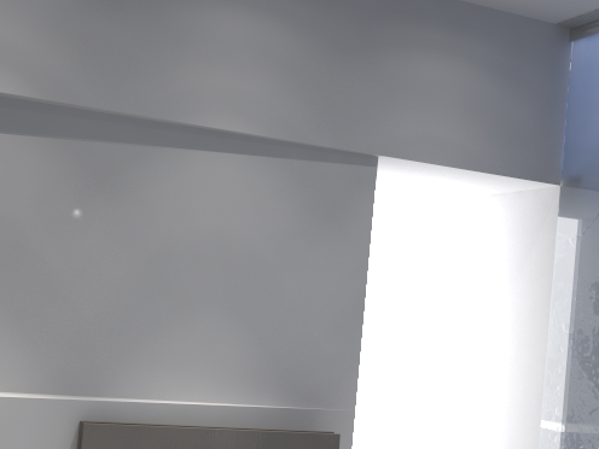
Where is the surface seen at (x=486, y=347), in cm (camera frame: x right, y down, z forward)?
(95, 63, 543)

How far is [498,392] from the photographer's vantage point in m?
5.28

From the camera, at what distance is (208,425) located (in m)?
4.23

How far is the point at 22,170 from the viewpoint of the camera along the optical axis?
4.08m

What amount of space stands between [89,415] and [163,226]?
0.80 m

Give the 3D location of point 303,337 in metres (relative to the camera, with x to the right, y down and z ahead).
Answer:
(0.02, 0.47, 4.48)

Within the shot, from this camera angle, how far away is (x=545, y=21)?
499 centimetres

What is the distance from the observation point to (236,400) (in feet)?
14.3

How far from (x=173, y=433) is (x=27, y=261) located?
2.80 ft

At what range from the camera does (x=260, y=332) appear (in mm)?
4409

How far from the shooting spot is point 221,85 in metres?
4.33

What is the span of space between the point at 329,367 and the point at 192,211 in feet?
2.89

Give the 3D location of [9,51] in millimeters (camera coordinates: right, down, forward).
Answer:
(-1065, -635, 4003)

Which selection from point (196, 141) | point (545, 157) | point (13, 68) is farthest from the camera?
point (545, 157)

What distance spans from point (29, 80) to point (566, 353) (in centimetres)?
257

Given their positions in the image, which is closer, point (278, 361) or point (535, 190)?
point (278, 361)

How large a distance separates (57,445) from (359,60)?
2003mm

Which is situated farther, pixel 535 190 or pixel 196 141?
pixel 535 190

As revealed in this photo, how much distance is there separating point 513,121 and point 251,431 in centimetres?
189

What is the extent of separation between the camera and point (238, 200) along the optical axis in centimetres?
440

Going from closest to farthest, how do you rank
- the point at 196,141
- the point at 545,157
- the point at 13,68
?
the point at 13,68, the point at 196,141, the point at 545,157

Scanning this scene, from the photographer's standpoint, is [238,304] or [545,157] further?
[545,157]

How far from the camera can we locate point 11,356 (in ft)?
13.2
